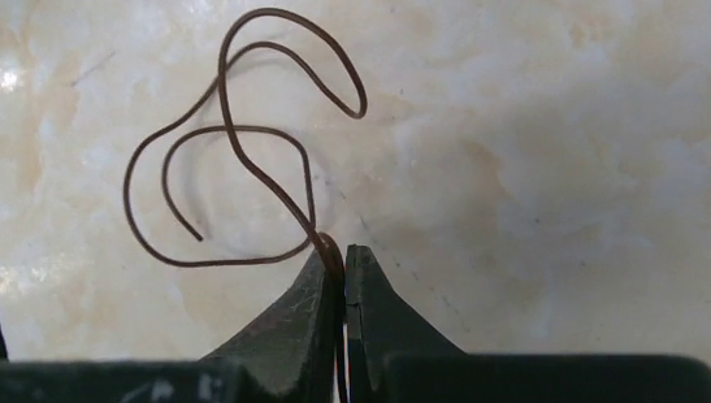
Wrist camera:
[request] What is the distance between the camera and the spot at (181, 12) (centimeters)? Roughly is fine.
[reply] around 19 centimeters
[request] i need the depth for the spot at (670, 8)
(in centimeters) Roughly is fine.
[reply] around 16 centimeters
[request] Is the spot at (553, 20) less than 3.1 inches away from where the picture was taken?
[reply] no
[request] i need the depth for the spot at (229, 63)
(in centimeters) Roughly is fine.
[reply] around 18 centimeters
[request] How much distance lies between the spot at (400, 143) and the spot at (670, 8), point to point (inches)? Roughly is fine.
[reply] around 3 inches
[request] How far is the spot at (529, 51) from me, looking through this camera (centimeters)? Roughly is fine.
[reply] around 17 centimeters
